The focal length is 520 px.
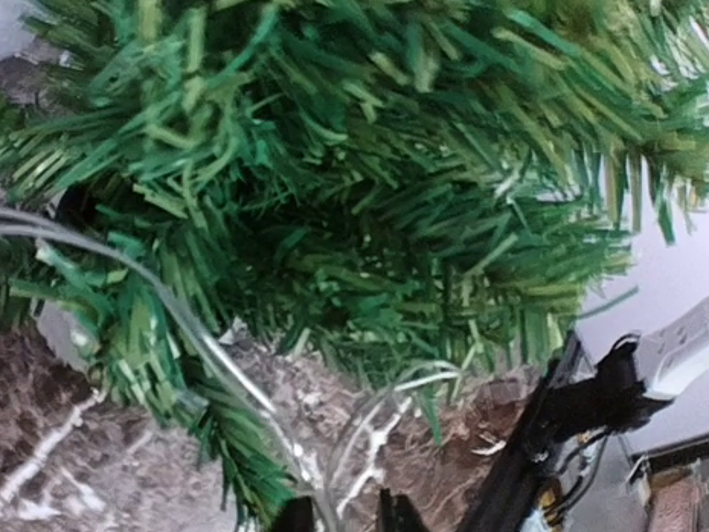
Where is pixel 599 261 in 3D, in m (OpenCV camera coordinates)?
(0.063, -0.001, 0.125)

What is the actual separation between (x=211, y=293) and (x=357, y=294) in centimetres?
3.4

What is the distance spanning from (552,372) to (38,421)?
58.3 cm

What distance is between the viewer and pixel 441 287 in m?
0.13

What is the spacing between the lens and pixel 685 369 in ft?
1.40

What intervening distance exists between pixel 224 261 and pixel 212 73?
54 millimetres

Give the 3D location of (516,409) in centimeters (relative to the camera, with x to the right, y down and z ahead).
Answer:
(17.5, 15.6, 53.6)

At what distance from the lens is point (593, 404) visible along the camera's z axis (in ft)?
1.71

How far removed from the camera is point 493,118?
0.10 meters

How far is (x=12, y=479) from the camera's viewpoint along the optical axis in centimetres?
19.0

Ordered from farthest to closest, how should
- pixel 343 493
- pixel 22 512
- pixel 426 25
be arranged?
pixel 343 493 > pixel 22 512 > pixel 426 25

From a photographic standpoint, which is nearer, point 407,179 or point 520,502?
point 407,179

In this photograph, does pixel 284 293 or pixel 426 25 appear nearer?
pixel 426 25

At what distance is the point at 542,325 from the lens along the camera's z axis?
127 millimetres

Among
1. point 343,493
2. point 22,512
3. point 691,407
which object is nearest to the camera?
point 22,512

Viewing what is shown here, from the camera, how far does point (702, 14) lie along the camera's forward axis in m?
0.09

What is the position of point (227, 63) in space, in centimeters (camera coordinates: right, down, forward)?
(-2.1, -3.3, 7.9)

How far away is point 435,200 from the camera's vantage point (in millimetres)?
135

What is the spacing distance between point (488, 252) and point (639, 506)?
85.2 centimetres

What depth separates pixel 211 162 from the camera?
9.3 centimetres

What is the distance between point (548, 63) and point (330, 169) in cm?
7.4

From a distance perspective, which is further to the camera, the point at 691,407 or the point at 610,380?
the point at 691,407

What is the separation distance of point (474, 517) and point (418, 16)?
438 millimetres
